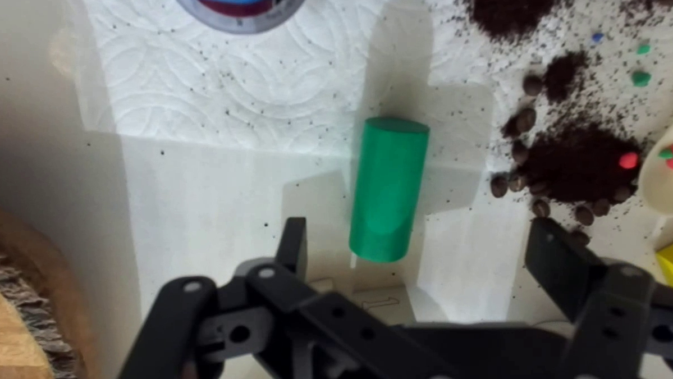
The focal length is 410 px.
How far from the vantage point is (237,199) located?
0.658 ft

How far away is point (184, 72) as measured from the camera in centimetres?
17.8

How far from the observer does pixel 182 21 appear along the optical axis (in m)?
0.171

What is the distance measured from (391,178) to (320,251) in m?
0.064

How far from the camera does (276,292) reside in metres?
0.108

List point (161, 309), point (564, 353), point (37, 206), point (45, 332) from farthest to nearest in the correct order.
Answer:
point (37, 206) → point (45, 332) → point (161, 309) → point (564, 353)

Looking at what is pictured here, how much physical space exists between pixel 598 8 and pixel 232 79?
159mm

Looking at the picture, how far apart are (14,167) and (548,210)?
254 mm

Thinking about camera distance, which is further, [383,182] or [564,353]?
[383,182]

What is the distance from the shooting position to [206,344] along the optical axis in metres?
0.104

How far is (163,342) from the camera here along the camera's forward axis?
0.294 feet

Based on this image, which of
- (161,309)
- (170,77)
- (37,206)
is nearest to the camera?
(161,309)

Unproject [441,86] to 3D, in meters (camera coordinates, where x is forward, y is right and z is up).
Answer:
(0.183, 0.047, 0.046)

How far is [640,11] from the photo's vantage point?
0.573ft

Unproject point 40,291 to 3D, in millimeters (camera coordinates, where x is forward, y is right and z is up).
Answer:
(149, -107, -37)

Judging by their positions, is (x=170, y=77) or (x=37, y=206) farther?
(x=37, y=206)

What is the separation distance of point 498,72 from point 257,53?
0.346ft

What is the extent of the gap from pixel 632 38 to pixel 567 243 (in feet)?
0.356

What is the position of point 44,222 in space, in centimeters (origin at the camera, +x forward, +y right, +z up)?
(20.3, -14.3, -1.6)

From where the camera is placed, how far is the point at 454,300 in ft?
0.738

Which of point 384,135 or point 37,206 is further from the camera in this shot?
point 37,206

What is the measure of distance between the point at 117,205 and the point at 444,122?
16.1 centimetres

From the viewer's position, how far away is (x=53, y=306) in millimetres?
153
